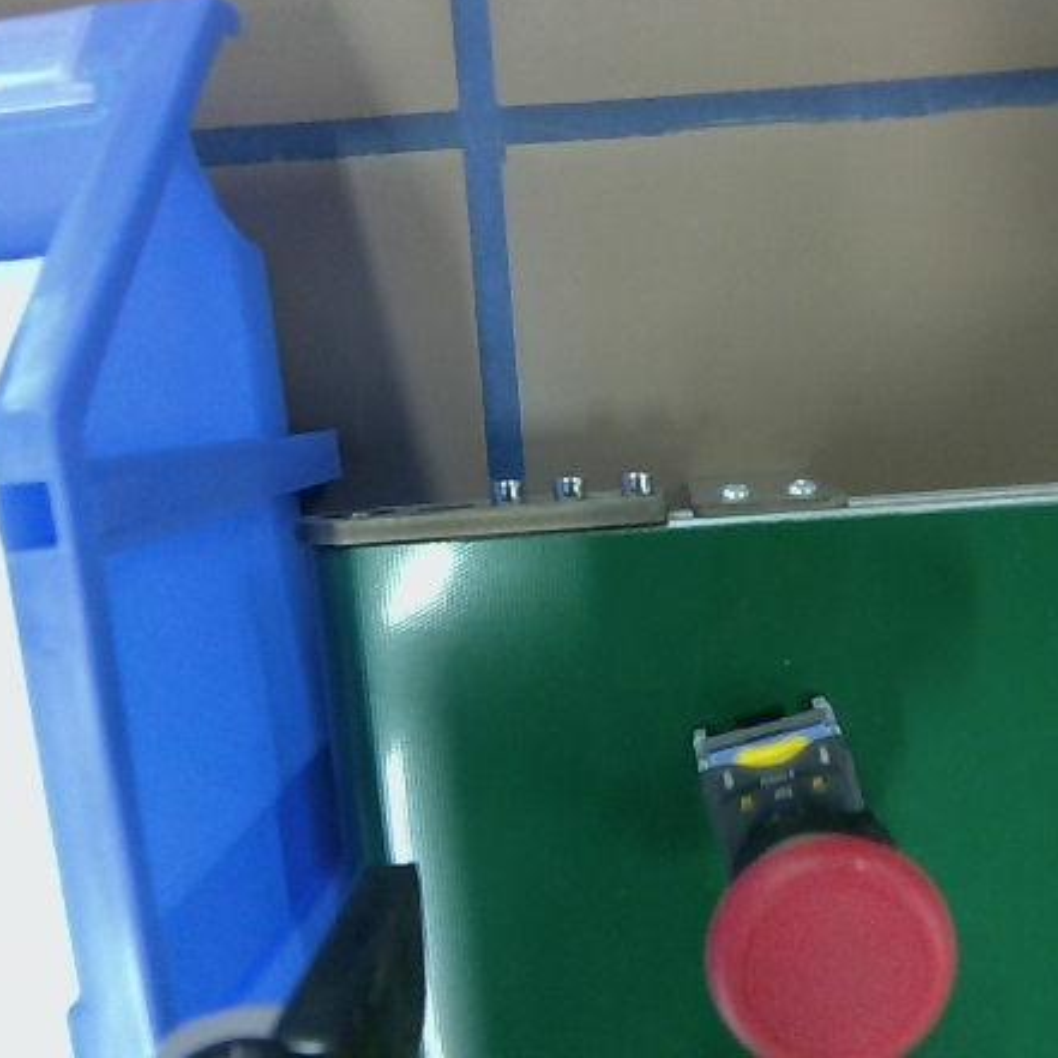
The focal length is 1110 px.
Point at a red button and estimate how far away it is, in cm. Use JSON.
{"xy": [833, 951], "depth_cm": 19.1}
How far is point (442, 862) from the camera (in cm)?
24.6
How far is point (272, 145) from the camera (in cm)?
29.8
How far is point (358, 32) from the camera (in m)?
0.295
